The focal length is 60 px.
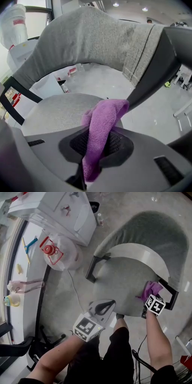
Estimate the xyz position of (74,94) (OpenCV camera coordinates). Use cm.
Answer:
(-9.4, -0.8, 24.3)

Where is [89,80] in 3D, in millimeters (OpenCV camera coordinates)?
(-131, -301, 1103)

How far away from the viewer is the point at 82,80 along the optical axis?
3.796ft

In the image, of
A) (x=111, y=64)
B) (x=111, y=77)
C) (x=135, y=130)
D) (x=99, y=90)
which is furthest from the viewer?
(x=111, y=77)

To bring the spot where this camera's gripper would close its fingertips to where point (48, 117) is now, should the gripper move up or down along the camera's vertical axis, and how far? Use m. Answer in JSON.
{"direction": "down", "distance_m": 0.021}

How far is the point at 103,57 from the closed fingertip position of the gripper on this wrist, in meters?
0.184

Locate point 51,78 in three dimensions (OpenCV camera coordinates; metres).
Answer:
(-0.526, -0.206, 0.559)

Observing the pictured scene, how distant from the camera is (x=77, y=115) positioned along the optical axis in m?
0.164

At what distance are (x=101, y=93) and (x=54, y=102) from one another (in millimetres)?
681

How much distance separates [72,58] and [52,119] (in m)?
0.253

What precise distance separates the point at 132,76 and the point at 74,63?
0.794 ft

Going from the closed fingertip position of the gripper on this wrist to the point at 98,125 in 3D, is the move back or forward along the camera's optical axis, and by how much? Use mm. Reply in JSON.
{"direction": "back", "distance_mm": 30}

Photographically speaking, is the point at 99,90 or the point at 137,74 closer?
the point at 137,74

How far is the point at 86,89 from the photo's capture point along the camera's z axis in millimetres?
939

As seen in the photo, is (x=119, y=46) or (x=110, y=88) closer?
(x=119, y=46)

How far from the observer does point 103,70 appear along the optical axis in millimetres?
1382

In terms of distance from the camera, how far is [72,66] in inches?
40.45

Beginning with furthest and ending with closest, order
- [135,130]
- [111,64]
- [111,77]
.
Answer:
[111,77] > [135,130] > [111,64]

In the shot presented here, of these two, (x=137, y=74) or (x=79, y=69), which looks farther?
(x=79, y=69)

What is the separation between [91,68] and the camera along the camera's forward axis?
1508mm

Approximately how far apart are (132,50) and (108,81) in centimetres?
97.4

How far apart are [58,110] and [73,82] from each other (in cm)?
105.2

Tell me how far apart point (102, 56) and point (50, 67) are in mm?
261

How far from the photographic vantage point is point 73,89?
0.973m

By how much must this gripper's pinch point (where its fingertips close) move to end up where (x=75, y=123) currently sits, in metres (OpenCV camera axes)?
(-0.054, 0.022, 0.039)

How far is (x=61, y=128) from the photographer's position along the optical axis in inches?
5.34

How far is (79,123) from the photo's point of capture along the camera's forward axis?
144mm
